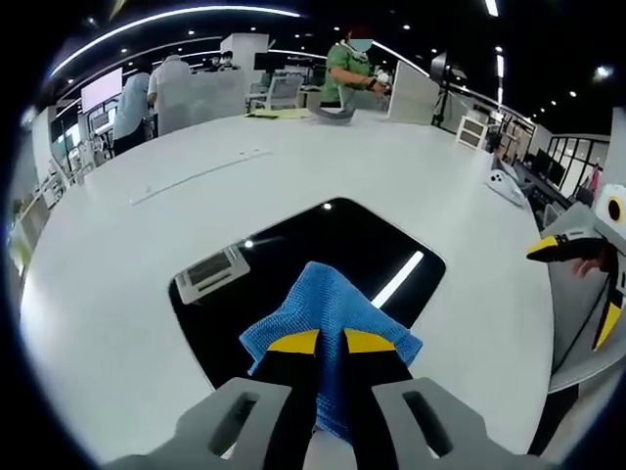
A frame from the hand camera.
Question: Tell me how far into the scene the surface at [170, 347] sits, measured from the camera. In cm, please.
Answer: Approximately 10.6 centimeters

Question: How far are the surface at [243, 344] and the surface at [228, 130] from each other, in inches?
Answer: Approximately 25.2 inches

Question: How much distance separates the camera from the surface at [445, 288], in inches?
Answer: Approximately 6.9 inches

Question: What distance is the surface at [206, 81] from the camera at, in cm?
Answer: Approximately 64.7 centimeters

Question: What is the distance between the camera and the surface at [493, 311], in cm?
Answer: Approximately 15.3 centimeters

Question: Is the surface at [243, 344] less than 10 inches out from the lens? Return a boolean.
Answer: True

